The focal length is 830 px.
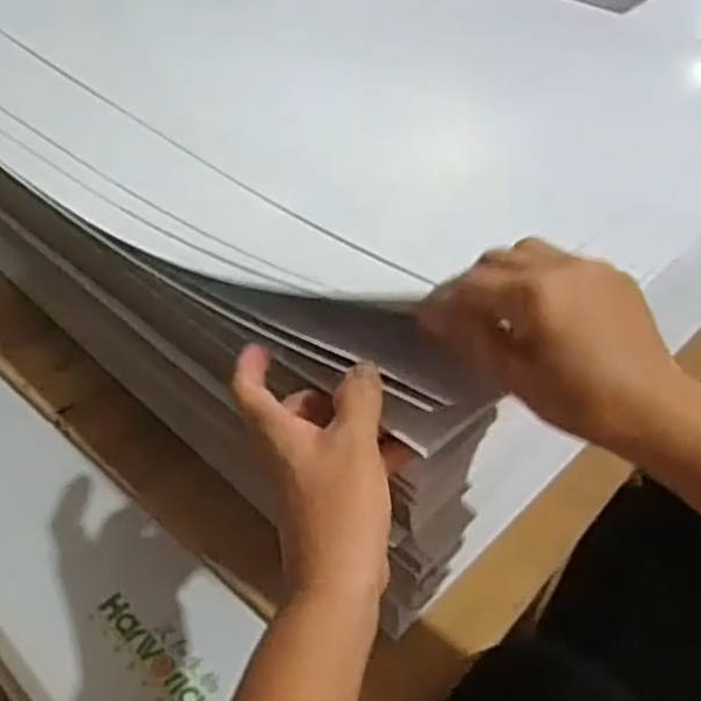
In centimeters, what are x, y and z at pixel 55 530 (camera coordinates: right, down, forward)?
(-21.4, 13.0, 59.7)

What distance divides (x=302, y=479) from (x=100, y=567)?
267 mm

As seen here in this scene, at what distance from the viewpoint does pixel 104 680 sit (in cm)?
52.6

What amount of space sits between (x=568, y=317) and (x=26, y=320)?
1.747 ft

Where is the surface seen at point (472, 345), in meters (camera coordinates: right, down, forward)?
(0.057, -0.003, 0.397)

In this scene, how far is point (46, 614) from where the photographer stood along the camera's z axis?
55.2 centimetres

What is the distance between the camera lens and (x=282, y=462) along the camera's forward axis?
0.388 meters

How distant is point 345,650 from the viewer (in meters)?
0.370

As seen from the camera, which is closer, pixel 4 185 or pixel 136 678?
pixel 136 678

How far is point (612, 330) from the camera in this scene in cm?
36.8

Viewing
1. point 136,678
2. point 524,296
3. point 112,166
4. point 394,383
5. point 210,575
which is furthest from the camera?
point 112,166

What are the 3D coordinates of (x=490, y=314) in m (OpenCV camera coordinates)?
(0.064, -0.017, 0.382)

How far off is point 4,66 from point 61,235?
242 mm

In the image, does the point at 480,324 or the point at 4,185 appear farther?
the point at 4,185

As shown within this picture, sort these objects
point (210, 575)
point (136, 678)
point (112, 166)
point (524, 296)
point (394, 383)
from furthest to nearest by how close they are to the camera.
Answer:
point (112, 166), point (210, 575), point (136, 678), point (394, 383), point (524, 296)

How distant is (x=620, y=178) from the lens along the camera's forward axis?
729 millimetres

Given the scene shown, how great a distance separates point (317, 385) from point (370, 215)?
0.264 metres

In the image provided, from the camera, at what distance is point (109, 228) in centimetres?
55.8

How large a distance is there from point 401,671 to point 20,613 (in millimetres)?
252

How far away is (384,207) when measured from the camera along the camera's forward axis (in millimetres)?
686

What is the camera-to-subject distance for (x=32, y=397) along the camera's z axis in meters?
0.674

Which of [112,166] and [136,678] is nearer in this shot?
[136,678]

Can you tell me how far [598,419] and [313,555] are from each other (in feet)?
0.452
